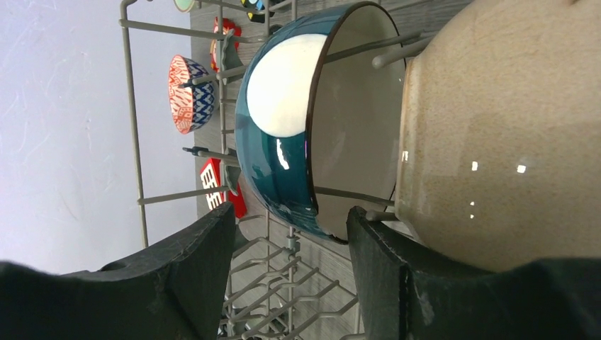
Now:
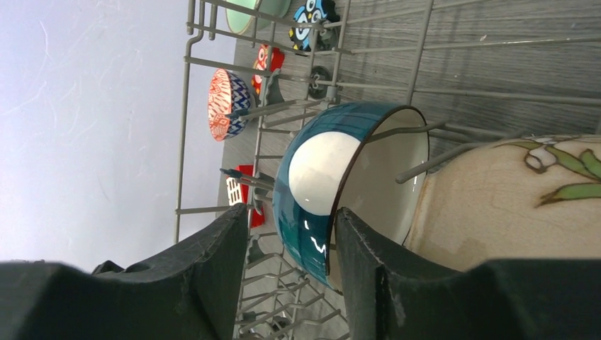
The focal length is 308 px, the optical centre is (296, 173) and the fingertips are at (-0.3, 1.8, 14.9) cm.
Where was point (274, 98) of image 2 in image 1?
[232, 63]
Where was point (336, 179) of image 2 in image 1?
[306, 84]
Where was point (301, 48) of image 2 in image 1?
[256, 11]
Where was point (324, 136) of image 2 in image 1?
[283, 44]
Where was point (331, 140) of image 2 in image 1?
[292, 45]
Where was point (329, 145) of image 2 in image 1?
[290, 50]
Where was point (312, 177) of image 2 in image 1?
[276, 90]
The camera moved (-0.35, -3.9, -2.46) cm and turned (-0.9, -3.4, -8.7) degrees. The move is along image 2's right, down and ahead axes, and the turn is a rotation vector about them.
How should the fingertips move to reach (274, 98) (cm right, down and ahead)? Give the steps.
In image 1: (232, 63)
Lens distortion: small
Without the rotation = (232, 63) rotated by (0.9, 3.4, 8.7) degrees = (268, 52)
Shift in y = 52 - 98 = -46 px
Pixels from centre = 52 - 173 = -121 px
Depth = (focal length * move down - pixels from centre * move ahead) / shift = (308 * (-3.9) - (-121) * (-2.46)) / (-46) = (-1201.2 - 297.66) / (-46) = -1498.86 / (-46) = 32.6 cm
Right of the camera = (x - centre x) * depth / focal length = (274 - 296) * 32.6 / 308 = -2.3 cm
Down from the camera = (y - centre y) * depth / focal length = (98 - 173) * 32.6 / 308 = -7.9 cm
Offset = (right, down, depth) - fingertips = (-2.3, -7.9, 32.6) - (-0.3, 1.8, 14.9) = (-2.0, -9.7, 17.7) cm
Between the fingers? no
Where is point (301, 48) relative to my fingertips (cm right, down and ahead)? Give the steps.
In image 1: (256, 11)
Lens distortion: small
Without the rotation = (256, 11) rotated by (0.9, 3.4, 8.7) degrees = (300, 3)
Shift in y = 3 - 48 = -45 px
Pixels from centre = 3 - 173 = -170 px
Depth = (focal length * move down - pixels from centre * move ahead) / shift = (308 * (-3.9) - (-170) * (-2.46)) / (-45) = (-1201.2 - 418.2) / (-45) = -1619.4 / (-45) = 36.0 cm
Right of the camera: about 0.6 cm
Down from the camera: about -14.8 cm
Offset = (right, down, depth) - fingertips = (0.6, -14.8, 36.0) - (-0.3, 1.8, 14.9) = (0.9, -16.6, 21.1) cm
Between the fingers? no
